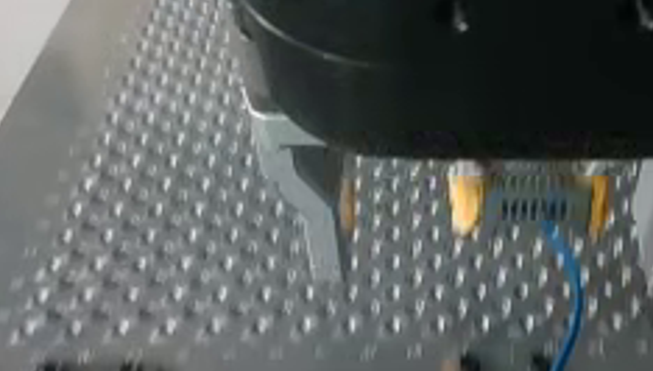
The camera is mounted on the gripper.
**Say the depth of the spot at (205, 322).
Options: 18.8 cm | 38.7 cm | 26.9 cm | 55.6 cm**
38.7 cm

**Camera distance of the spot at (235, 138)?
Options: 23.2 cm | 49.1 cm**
49.1 cm

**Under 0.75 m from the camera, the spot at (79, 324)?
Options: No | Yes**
Yes

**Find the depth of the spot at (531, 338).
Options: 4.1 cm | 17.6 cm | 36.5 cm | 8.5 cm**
36.5 cm

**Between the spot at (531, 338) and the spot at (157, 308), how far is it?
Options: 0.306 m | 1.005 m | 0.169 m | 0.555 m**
0.169 m

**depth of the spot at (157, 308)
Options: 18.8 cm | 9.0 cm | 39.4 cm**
39.4 cm

